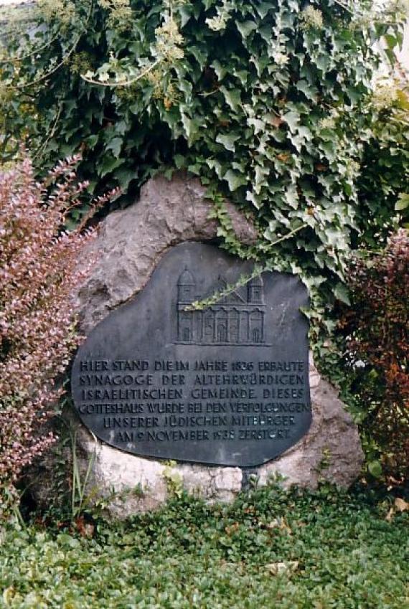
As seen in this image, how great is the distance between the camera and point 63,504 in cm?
436

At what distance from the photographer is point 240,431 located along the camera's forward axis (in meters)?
4.73

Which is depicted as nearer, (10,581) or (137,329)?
(10,581)

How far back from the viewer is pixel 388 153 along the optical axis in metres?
5.66

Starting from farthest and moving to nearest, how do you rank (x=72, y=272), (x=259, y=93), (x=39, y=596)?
1. (x=259, y=93)
2. (x=72, y=272)
3. (x=39, y=596)

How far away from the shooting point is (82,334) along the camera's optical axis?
443 cm

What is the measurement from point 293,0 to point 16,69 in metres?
2.13

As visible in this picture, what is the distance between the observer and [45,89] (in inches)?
210

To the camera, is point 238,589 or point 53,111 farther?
point 53,111

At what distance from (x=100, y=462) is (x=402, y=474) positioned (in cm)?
210

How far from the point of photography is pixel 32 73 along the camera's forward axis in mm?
5344

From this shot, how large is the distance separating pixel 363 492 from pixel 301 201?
206 centimetres

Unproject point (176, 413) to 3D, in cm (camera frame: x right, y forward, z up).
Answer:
(-18, 459, -68)

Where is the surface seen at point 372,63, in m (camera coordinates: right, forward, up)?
(1.24, 5.40, 1.78)

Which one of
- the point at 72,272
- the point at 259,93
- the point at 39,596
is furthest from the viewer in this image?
the point at 259,93

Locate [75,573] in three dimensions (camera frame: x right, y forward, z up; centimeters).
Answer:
(-64, 365, -134)

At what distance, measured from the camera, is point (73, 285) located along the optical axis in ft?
13.2

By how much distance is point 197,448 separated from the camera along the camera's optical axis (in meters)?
4.61

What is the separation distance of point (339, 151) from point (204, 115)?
1033mm

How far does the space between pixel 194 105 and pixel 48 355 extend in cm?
189

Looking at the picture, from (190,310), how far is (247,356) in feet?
1.65

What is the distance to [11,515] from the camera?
13.5ft
